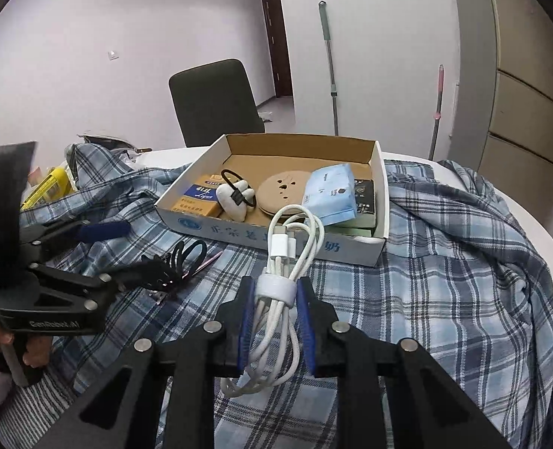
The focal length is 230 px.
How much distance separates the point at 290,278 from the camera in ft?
0.402

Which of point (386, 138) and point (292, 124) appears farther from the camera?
point (292, 124)

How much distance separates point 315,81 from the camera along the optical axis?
110.4 centimetres

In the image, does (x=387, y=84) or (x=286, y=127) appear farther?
(x=286, y=127)

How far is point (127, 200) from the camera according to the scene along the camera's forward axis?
283 millimetres

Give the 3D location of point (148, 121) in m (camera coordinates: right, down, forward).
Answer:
(-1.110, -0.903, 1.636)

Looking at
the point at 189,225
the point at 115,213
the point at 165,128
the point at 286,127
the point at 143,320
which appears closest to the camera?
the point at 143,320

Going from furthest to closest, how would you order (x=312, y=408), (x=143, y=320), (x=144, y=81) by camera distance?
(x=144, y=81)
(x=143, y=320)
(x=312, y=408)

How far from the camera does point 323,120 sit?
4.116 ft

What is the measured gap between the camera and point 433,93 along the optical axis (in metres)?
0.861

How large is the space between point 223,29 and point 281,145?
9.862 ft

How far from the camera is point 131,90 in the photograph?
4.481ft

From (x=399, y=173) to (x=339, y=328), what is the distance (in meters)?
0.302

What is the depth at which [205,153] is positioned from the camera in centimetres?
31.2

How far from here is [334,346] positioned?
7.3 cm

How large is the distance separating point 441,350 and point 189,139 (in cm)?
122.4

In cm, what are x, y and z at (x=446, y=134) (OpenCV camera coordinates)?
(97.5, -51.3, 96.9)

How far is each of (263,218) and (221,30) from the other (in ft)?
10.153

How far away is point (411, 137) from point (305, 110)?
647 mm

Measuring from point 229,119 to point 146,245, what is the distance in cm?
91.0

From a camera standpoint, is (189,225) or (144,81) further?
(144,81)

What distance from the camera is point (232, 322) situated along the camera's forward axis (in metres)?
0.084

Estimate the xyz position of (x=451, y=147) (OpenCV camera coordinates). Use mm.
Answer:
(999, -438, 974)
